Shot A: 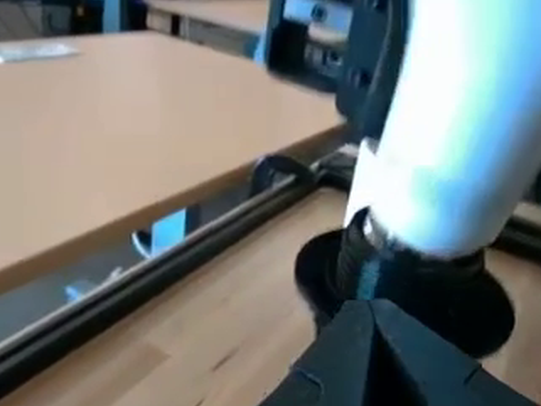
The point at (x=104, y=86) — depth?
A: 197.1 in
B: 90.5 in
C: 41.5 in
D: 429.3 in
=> C
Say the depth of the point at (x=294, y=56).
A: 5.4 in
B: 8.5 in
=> B
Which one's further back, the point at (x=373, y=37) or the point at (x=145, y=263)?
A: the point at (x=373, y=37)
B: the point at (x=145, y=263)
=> B
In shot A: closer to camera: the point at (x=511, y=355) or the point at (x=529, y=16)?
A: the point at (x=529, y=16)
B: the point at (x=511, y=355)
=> A
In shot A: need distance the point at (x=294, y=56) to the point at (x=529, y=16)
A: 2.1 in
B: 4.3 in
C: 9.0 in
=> B
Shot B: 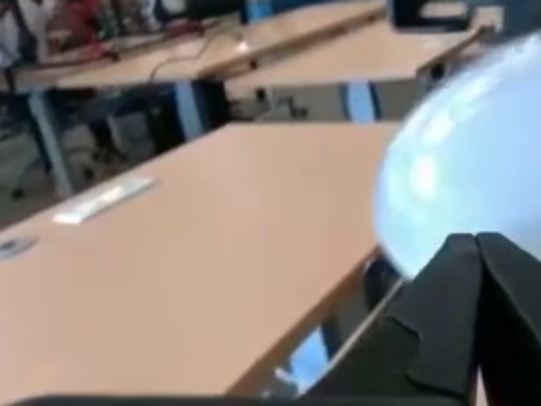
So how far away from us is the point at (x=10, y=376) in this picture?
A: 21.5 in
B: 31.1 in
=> B
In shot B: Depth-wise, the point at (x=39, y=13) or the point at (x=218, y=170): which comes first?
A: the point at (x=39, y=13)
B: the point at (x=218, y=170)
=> B
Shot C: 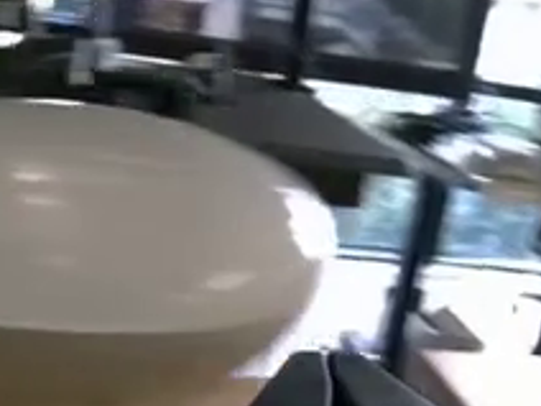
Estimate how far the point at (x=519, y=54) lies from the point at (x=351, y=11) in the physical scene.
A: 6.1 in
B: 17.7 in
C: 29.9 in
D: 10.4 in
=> C
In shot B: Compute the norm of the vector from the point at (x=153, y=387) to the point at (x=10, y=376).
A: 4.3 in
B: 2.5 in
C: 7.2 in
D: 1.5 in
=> C
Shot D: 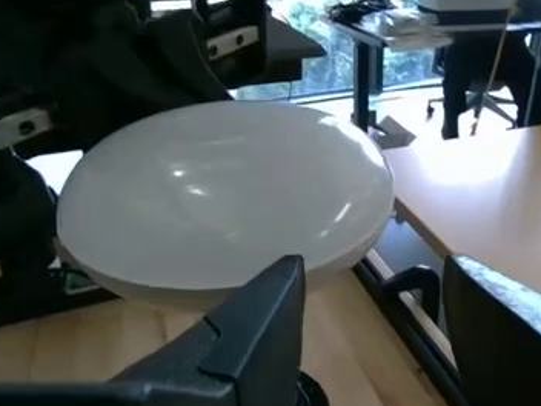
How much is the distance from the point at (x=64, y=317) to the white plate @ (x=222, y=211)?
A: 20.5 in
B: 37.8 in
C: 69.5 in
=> A
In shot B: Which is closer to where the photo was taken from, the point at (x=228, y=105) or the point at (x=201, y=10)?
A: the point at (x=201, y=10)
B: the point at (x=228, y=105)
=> B
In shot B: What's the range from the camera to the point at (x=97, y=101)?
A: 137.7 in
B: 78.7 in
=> A
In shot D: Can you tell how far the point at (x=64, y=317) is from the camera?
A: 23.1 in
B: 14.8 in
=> A
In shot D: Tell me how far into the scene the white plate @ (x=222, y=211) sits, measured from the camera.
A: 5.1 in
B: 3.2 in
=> A
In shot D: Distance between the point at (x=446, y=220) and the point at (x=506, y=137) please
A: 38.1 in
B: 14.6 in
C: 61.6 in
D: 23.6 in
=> B
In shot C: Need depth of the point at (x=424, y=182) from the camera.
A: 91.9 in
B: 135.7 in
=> A
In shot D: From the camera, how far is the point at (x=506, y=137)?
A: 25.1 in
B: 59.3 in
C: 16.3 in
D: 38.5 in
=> D
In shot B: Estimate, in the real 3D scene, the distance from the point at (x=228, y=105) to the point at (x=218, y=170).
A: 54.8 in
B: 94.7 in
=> A
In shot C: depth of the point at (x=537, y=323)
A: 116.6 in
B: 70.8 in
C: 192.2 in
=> A
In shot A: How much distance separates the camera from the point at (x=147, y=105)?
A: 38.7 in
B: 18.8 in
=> A
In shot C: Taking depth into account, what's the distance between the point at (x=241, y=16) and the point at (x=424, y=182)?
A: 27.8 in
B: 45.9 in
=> B
